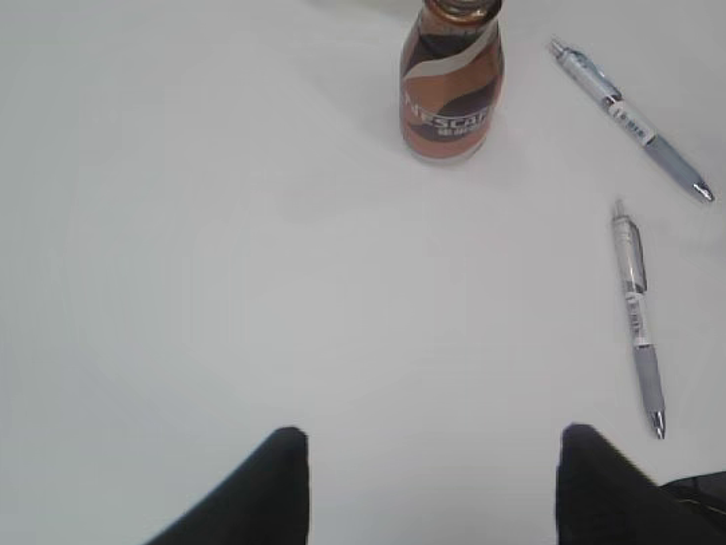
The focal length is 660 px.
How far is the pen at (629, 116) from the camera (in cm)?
43.7
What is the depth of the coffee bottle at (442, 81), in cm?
35.0
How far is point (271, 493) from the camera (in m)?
0.094
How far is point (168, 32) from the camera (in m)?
0.439
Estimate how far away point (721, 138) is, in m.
0.439
